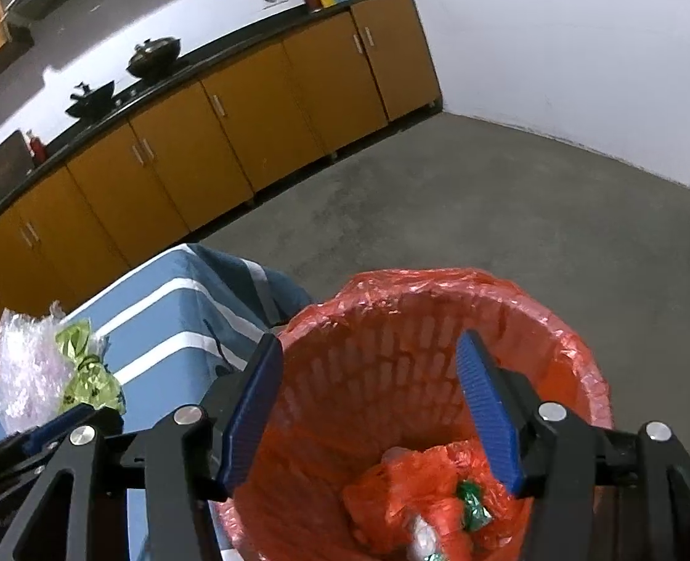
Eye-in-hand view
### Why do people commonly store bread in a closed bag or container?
A closed bag or container helps to keep the bread from drying out.

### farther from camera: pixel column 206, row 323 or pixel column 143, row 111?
pixel column 143, row 111

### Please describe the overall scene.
The scene is an indoor area with a plain grey floor, a white wall and a row of brown cabinets beneath a dark countertop holding cookware. In the foreground, a basket-like bin with a red plastic liner stands beside a surface covered by a blue and white striped cloth. Parts of black grippers with blue pads extend into the view from the lower edge.

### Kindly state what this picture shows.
The picture shows black grippers with blue pads near a bin lined with red plastic in a kitchen-like room.

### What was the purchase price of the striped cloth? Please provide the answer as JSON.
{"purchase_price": null, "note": "The price cannot be determined from the photo."}

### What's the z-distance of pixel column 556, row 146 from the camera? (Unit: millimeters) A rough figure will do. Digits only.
1324

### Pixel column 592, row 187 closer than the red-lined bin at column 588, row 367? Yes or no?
no

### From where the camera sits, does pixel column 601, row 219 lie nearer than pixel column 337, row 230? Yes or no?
yes

